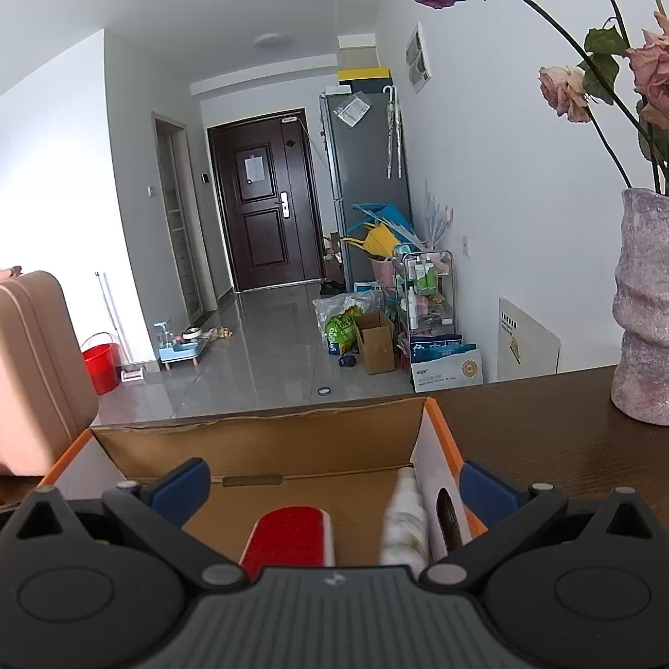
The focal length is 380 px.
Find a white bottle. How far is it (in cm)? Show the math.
Location: (410, 296)
Edges: (411, 286), (413, 330)
Apparent span = √((413 − 411)² + (330 − 286)²) = 44 px
Physical span ≈ 21.7 cm
Distance from the camera = focal length × physical span / apparent span = 380 × 21.7 / 44 = 187.4 cm
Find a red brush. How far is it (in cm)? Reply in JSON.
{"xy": [293, 535], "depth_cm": 22.2}
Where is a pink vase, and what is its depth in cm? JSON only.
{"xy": [650, 312], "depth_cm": 26.9}
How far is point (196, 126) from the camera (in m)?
3.489
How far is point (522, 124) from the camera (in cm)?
81.5
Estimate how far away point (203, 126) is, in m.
3.650
